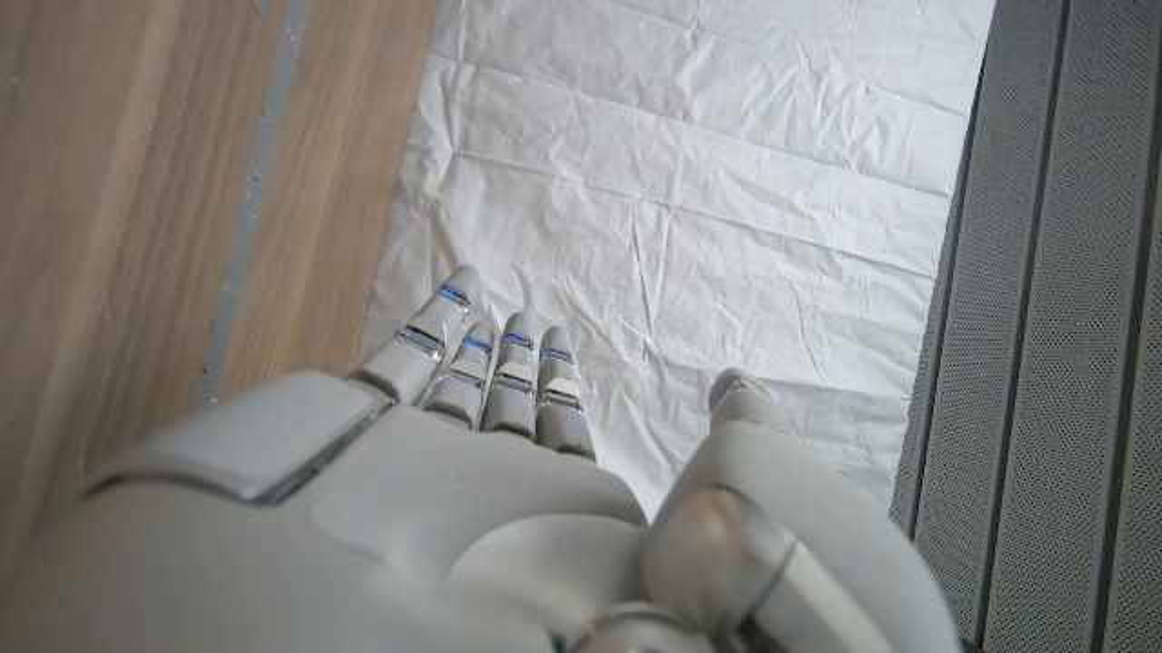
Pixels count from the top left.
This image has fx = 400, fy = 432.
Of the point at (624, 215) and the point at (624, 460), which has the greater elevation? the point at (624, 460)
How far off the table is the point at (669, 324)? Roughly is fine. 38 cm
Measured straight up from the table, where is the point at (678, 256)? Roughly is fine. 37 cm
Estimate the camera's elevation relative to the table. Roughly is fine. 15 cm
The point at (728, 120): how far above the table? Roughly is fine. 41 cm
